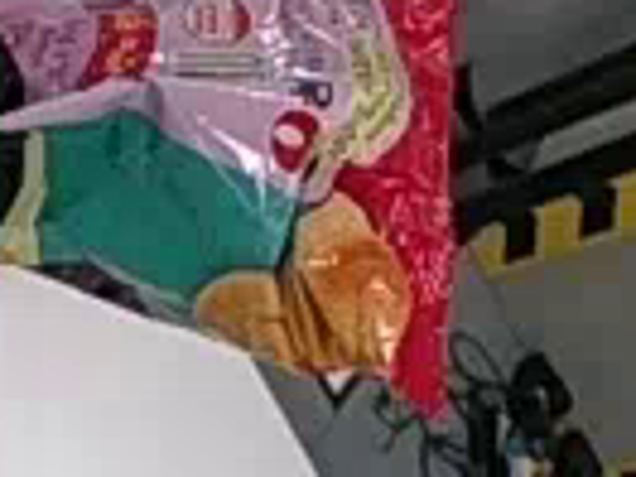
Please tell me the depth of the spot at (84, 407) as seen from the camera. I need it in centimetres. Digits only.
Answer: 48.6
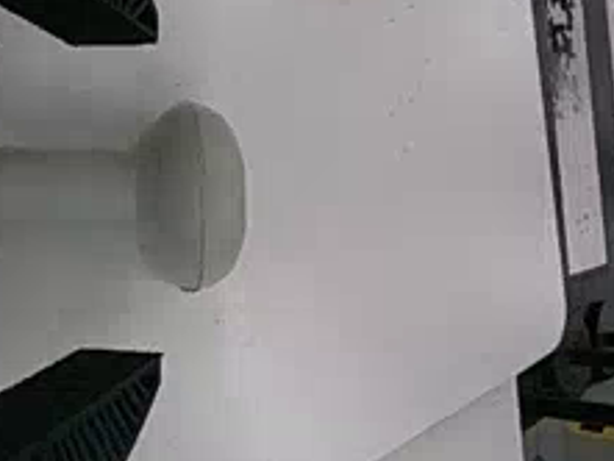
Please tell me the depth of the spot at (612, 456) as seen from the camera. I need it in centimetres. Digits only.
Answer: 204.5
